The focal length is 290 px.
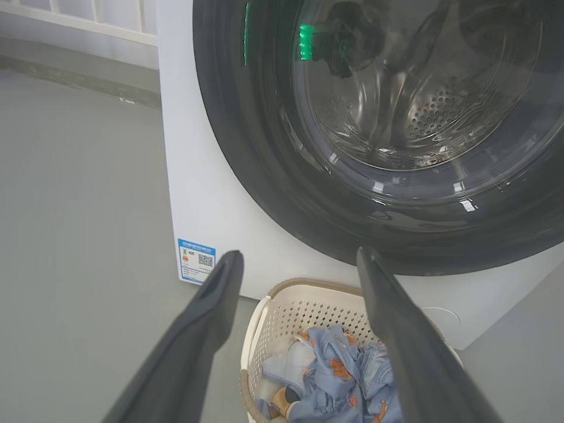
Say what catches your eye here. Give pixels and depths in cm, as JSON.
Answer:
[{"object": "basket", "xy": [297, 308], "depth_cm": 49.9}, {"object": "clothes", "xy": [337, 382], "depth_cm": 40.3}, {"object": "low white railing", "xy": [101, 27], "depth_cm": 104.8}, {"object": "door", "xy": [237, 128], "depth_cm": 32.0}]

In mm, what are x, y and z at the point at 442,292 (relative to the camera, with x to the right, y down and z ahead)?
(258, 131, 455)

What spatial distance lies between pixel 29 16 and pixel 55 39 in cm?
11.1

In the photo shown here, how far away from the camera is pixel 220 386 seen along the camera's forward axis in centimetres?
46.1

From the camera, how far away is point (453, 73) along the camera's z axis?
0.30 meters

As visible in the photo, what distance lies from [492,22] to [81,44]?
1424 mm

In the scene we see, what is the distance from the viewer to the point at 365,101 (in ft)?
1.12

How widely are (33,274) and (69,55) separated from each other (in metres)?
1.03

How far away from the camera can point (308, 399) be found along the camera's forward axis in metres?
0.40

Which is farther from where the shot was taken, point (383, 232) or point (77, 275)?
point (77, 275)

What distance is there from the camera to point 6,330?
0.47 m

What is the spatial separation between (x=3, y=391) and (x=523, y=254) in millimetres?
702

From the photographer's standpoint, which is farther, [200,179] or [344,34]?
[200,179]

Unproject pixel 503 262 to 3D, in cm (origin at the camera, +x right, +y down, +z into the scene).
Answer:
(27.1, 6.4, 33.5)

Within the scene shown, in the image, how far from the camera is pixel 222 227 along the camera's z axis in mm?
457

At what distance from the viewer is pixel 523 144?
0.30m

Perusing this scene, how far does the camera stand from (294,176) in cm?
35.4

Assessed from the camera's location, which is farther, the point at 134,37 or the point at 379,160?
the point at 134,37
